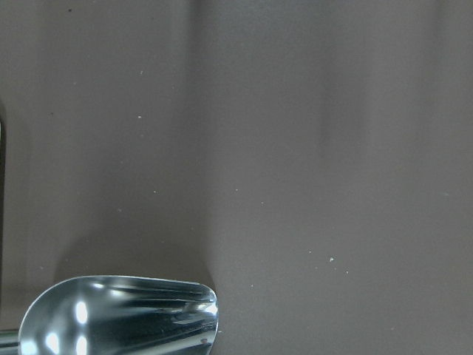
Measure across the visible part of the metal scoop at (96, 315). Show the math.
Real size ≈ 14.6 cm
Edges: (24, 315), (218, 315)
Apparent size = 218 - 24 = 194 px
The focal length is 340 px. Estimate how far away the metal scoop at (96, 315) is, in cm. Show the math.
Depth = focal length * real size / apparent size = 340 * 14.6 / 194 = 25.6 cm
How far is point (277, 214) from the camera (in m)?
0.291
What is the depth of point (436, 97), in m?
0.282
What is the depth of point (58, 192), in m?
0.294
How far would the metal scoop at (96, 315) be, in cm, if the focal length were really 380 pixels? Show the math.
Depth = focal length * real size / apparent size = 380 * 14.6 / 194 = 28.6 cm
